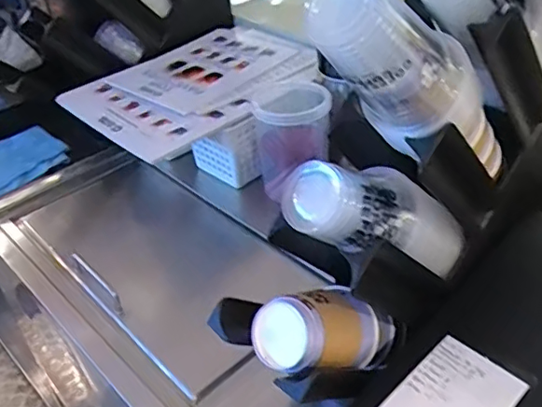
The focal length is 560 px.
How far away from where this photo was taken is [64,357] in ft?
5.65

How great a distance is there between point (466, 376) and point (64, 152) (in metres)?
0.83

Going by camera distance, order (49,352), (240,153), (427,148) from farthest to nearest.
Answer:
(49,352) → (240,153) → (427,148)

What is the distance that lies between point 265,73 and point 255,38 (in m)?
0.12

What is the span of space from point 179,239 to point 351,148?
2.216ft

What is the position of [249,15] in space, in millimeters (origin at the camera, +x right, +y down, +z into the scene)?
(-42, -372, 1108)

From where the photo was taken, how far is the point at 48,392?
5.609ft

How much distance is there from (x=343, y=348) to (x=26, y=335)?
1.50 metres

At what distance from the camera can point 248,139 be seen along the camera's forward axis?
0.89 meters

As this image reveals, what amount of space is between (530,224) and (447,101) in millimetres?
295

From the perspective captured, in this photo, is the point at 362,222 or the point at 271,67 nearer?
the point at 362,222

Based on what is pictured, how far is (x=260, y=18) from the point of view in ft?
3.55

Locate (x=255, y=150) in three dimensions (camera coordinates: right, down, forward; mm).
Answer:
(-26, -86, 911)

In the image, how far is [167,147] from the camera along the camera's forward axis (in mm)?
798

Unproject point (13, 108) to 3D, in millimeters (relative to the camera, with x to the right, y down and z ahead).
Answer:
(-511, -188, 1111)

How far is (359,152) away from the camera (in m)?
0.53

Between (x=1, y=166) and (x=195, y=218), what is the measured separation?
1.225 ft

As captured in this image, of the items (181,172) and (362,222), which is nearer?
(362,222)

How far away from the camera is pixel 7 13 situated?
114.5cm

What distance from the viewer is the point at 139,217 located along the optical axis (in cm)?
113.2

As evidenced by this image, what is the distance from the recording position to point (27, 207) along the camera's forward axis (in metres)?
0.98

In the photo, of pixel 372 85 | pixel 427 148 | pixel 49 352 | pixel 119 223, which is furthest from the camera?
pixel 49 352

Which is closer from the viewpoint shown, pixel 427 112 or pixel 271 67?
pixel 427 112
